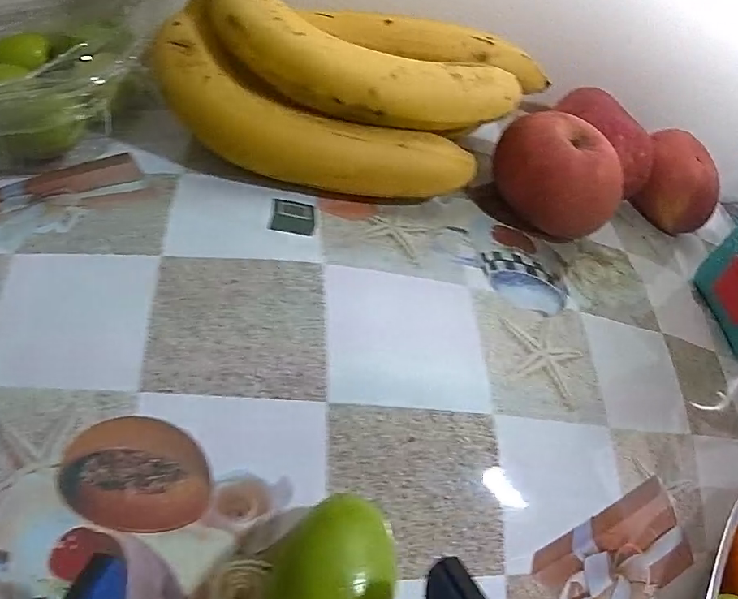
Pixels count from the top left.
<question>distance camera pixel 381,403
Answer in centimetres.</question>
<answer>around 18.0 cm</answer>
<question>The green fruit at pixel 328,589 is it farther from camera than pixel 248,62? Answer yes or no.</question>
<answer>no</answer>
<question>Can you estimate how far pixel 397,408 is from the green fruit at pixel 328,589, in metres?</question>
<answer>around 0.080 m</answer>
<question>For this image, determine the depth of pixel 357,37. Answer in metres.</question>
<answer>around 0.240 m</answer>
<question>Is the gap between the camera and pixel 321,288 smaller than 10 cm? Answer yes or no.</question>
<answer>no</answer>
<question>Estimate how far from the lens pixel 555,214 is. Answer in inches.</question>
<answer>around 9.9 in</answer>
